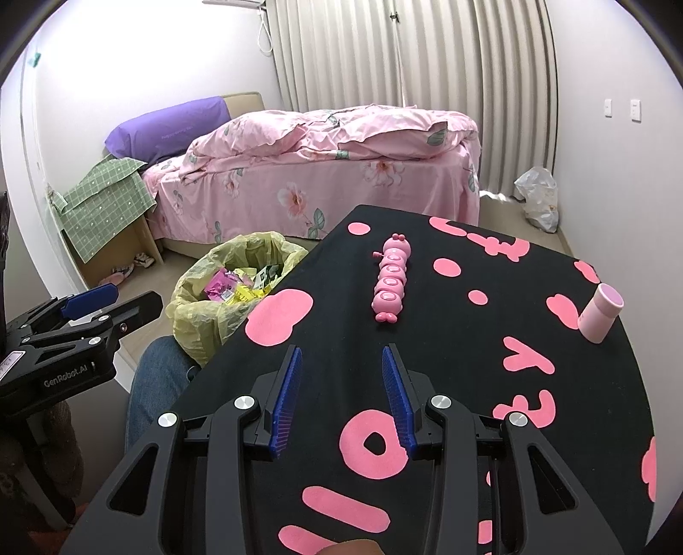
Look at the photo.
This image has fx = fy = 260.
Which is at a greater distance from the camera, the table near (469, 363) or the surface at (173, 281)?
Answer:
Looking at the table near (469, 363) and the surface at (173, 281), the one further back is the surface at (173, 281).
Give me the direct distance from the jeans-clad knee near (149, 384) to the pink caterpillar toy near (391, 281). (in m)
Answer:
A straight line from the jeans-clad knee near (149, 384) to the pink caterpillar toy near (391, 281) would be 0.346 m long.
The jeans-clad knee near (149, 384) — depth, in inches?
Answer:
In camera coordinates, the jeans-clad knee near (149, 384) has a depth of 10.7 in.
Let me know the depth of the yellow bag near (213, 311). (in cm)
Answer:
Along the camera's viewing axis, the yellow bag near (213, 311) is 31.7 cm out.
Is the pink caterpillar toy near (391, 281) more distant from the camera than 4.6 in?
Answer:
Yes.
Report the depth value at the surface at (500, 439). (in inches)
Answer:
Seen from the camera, the surface at (500, 439) lies at a depth of 2.4 in.
